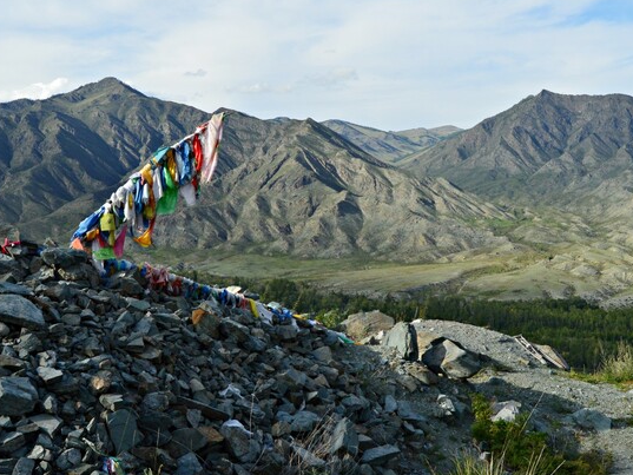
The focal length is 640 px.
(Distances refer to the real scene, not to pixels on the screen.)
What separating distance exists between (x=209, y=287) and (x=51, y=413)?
7085mm

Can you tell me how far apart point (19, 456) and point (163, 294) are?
20.4 ft

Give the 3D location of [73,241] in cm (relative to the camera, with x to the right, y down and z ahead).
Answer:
(-510, 9, 1382)

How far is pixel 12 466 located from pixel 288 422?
443 centimetres

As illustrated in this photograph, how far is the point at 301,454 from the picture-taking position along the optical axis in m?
9.57

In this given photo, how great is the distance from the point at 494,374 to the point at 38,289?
1266 centimetres

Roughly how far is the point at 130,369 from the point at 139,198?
4.82m

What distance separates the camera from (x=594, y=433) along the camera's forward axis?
14.6 metres

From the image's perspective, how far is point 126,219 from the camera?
13.9 meters

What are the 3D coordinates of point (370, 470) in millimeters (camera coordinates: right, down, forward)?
(868, 3726, 10081)

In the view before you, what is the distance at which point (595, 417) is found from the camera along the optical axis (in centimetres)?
1501

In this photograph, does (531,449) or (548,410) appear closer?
(531,449)

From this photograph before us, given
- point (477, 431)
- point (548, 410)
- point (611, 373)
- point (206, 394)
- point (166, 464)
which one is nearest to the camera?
point (166, 464)

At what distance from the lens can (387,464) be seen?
11039 millimetres

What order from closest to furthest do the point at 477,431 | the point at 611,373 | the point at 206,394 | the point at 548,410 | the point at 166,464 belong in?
the point at 166,464, the point at 206,394, the point at 477,431, the point at 548,410, the point at 611,373

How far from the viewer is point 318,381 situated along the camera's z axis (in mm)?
12940

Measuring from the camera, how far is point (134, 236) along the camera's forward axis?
46.4 ft

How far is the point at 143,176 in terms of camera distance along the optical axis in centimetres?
1406

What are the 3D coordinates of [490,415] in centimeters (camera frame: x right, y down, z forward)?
(398, 406, 1432)

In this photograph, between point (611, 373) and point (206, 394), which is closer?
point (206, 394)

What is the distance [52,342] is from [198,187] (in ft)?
17.8

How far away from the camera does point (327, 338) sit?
16.9 m

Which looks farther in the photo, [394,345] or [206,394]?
[394,345]
